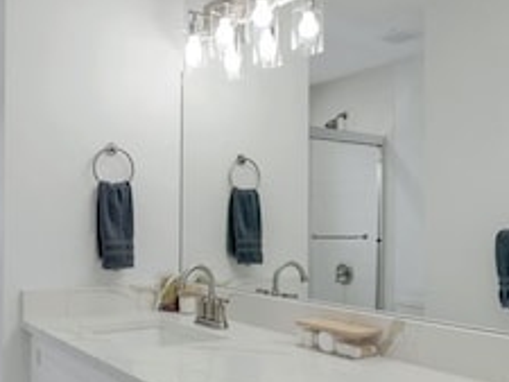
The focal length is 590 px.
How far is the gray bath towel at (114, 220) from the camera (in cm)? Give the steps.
Endpoints: (114, 181), (114, 271)
Physical span ≈ 33.7 cm
Apparent span = 271 − 181 = 90 px
Distance from the camera = focal length × physical span / apparent span = 590 × 33.7 / 90 = 220.9 cm
